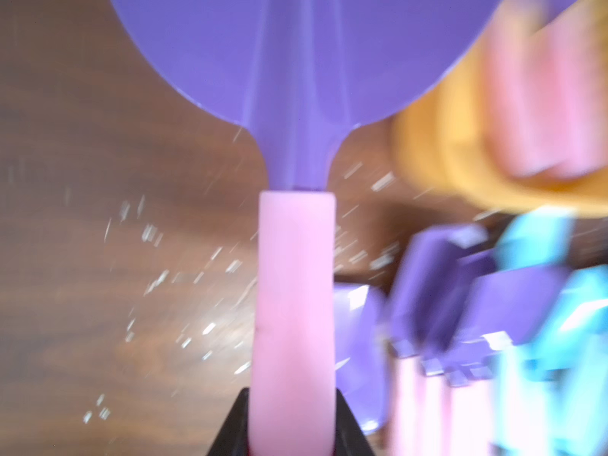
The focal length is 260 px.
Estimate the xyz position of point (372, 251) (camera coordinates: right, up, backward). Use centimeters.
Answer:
(5.4, -1.8, -20.8)

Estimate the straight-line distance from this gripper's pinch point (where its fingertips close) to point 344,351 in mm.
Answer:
117

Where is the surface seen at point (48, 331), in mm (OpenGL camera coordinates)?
(-174, -66, -158)

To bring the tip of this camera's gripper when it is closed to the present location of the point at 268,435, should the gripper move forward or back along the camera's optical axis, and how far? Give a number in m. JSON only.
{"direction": "back", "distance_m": 0.031}

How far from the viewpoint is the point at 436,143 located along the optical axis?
0.546ft

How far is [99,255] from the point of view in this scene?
0.160m

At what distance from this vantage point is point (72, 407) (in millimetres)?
168

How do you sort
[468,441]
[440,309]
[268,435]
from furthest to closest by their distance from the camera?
[468,441] > [440,309] > [268,435]

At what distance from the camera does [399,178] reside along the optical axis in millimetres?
206

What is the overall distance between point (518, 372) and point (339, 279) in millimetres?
177

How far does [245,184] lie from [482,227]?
0.201 m

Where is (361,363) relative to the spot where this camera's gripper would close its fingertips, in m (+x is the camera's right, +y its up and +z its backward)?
(0.051, -0.046, -0.109)

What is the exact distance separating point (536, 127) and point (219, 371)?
0.920 ft

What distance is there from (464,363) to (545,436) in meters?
0.122

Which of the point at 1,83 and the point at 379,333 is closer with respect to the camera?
the point at 1,83

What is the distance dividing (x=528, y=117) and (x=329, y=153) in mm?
192

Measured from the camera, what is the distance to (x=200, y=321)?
0.599ft

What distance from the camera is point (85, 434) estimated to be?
172 mm

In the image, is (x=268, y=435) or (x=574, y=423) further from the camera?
(x=574, y=423)

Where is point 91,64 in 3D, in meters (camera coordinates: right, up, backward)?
(-0.127, 0.091, -0.147)

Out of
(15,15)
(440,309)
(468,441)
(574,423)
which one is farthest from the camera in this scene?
(574,423)

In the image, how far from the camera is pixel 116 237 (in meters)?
0.162

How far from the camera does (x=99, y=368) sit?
0.169 meters

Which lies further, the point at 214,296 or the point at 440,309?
the point at 440,309

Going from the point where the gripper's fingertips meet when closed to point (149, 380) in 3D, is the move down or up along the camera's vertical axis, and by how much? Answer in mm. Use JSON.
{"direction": "down", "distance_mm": 53}

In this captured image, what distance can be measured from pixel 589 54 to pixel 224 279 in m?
0.281

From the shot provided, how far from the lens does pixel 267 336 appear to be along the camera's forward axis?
60 millimetres
